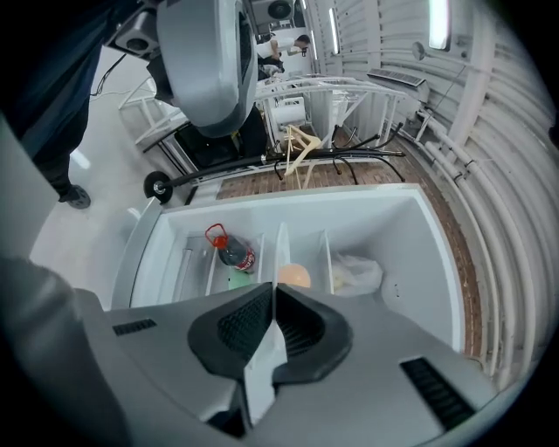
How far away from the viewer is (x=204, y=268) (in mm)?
401

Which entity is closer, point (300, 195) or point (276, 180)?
point (300, 195)

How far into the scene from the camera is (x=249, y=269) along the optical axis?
1.639 feet

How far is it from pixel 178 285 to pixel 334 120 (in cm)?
135.1

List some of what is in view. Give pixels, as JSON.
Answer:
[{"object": "egg", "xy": [295, 276]}, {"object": "plate", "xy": [267, 345]}]

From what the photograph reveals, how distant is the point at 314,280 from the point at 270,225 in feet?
1.218

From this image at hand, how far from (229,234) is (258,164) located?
1.541 feet

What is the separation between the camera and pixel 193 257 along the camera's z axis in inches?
16.37

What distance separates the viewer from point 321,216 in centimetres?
34.2

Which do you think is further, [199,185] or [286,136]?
[199,185]

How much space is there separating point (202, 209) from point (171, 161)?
45.27 inches

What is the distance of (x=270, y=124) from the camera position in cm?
91.6

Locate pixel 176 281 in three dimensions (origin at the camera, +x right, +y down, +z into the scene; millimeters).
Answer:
(-361, 217, 373)

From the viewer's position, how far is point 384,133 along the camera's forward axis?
92.8 centimetres

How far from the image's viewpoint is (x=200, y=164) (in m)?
1.091

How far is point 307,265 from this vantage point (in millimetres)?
612

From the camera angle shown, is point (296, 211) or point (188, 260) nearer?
point (296, 211)

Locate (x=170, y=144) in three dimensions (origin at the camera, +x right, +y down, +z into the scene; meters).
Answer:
(-0.976, -0.683, 0.895)
